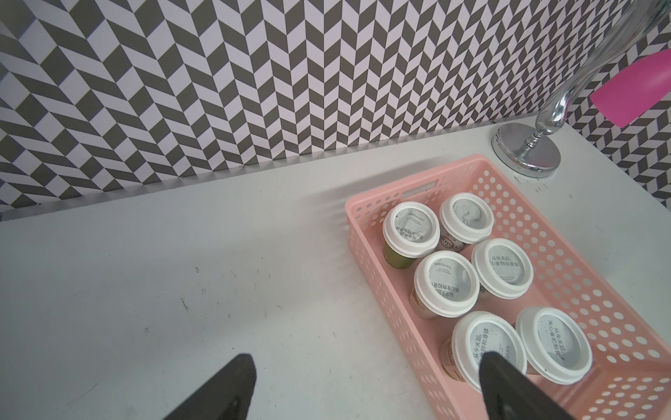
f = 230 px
Going straight from point x=573, y=373 to the basket @ x=418, y=179 covers 26 centimetres.
Point x=330, y=352 lies at a distance from point x=486, y=358 of about 23 centimetres.
The camera is separated from the basket @ x=418, y=179 by 33 centimetres.
Subtracting the depth of point x=486, y=358 from that of point x=333, y=310 gives 22 centimetres.
The distance from point x=612, y=207 to point x=214, y=153 is 79 centimetres.
In the depth comparison of point x=214, y=153 and point x=632, y=226, the closer one is point x=214, y=153.
